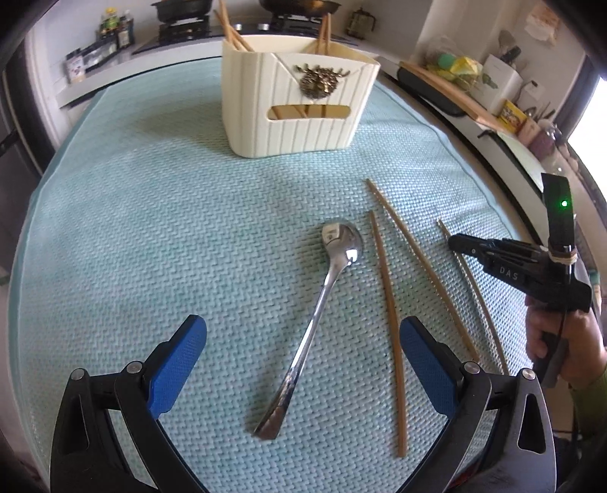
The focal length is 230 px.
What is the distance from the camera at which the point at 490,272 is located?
0.156m

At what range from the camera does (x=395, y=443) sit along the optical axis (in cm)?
12.5

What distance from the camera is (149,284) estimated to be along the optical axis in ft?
0.532

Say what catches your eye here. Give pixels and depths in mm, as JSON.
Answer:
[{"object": "metal spoon", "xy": [314, 322], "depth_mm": 169}, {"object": "cream ribbed utensil holder", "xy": [299, 96], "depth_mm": 195}]

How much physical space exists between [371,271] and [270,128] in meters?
0.175

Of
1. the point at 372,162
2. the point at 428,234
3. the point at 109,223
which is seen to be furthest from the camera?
the point at 372,162

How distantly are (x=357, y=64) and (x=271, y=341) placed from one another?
264mm

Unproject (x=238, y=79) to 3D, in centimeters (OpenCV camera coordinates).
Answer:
(-5.9, -15.8, 16.7)

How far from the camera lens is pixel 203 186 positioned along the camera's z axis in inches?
8.66

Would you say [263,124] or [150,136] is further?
[150,136]

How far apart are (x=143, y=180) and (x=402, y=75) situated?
27.78 inches

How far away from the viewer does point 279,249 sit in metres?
0.198

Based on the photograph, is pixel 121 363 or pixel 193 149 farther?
pixel 193 149

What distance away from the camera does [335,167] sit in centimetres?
26.8

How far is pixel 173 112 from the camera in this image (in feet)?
0.939

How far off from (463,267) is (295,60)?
27.8cm

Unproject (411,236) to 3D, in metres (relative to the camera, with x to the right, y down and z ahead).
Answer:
(0.118, -0.016, 0.233)

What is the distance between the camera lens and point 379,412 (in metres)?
0.139
